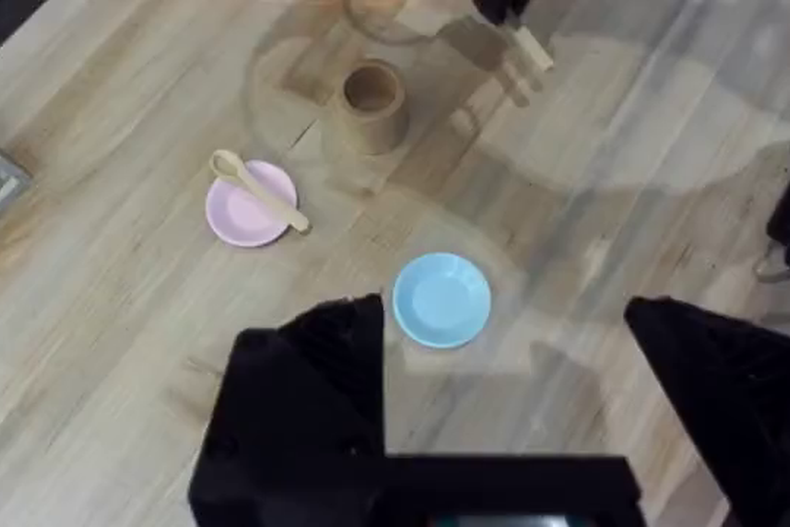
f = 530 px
* **breadth of the blue plate @ (x=442, y=287):** 7.9 cm
* **the blue plate @ (x=442, y=287) distance from lens:** 43.9 cm
